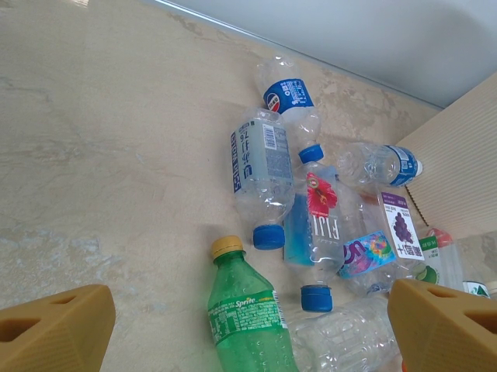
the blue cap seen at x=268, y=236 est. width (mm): 32
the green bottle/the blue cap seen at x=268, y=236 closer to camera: green bottle
